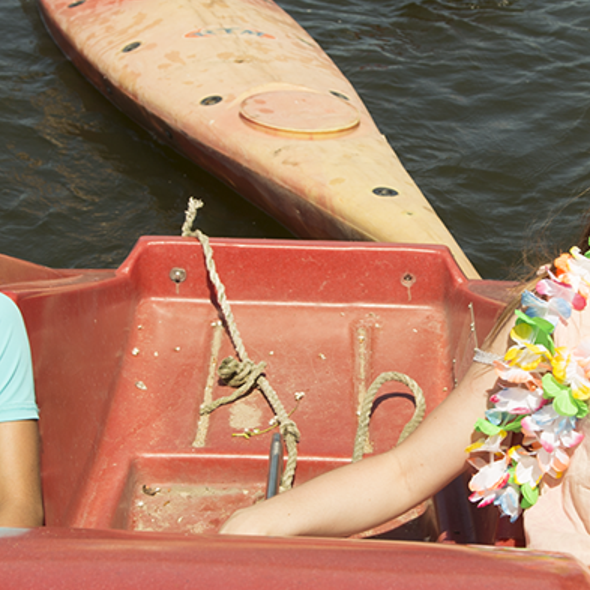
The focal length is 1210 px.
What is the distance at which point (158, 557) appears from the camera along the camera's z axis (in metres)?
1.18

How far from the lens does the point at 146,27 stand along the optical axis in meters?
5.24

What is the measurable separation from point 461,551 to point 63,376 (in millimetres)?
1568

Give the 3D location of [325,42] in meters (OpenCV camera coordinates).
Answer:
(0.15, -1.26, 6.03)

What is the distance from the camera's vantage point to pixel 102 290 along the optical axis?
115 inches

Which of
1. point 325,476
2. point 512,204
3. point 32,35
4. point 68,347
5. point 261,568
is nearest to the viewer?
point 261,568

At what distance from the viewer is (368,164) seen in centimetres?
413

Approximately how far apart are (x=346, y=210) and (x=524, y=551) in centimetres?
280

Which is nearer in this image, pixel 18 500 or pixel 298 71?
pixel 18 500

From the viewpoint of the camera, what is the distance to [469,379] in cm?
196

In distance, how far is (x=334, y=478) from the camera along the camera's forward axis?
1833 millimetres

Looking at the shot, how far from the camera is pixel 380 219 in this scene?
12.8 ft

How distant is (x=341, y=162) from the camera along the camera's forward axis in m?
4.14

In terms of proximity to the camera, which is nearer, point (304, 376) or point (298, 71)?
point (304, 376)

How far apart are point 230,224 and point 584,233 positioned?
8.33 ft

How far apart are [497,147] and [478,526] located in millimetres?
3024

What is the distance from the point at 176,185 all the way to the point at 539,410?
320 cm

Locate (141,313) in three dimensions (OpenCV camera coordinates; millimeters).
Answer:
(-390, 46, 3102)

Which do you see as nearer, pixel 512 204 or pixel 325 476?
pixel 325 476

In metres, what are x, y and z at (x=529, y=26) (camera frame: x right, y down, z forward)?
(1.21, -1.39, 6.18)

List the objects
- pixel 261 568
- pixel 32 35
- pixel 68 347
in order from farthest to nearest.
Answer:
pixel 32 35, pixel 68 347, pixel 261 568

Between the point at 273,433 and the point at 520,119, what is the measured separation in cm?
298

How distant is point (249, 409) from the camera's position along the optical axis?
2893 millimetres
